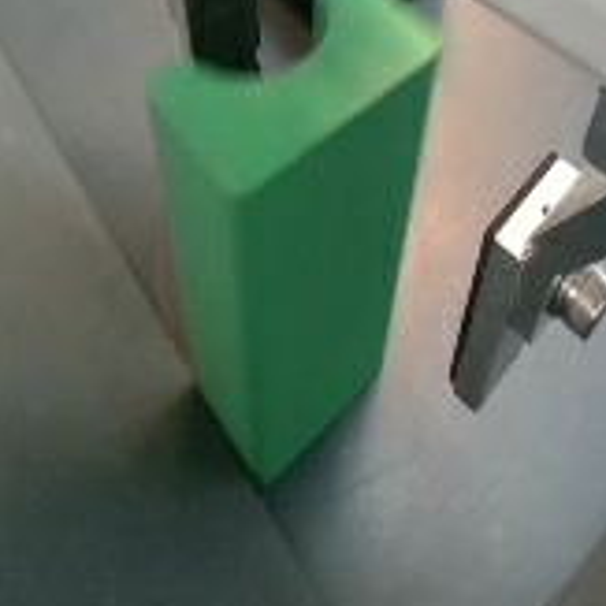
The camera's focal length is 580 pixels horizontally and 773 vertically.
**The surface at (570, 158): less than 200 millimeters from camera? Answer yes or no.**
No

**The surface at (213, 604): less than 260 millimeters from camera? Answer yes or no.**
Yes

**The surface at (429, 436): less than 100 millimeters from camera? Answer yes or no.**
No

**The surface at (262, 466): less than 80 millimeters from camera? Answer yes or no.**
No

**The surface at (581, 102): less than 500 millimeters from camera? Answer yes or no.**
Yes

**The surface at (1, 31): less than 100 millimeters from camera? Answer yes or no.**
No

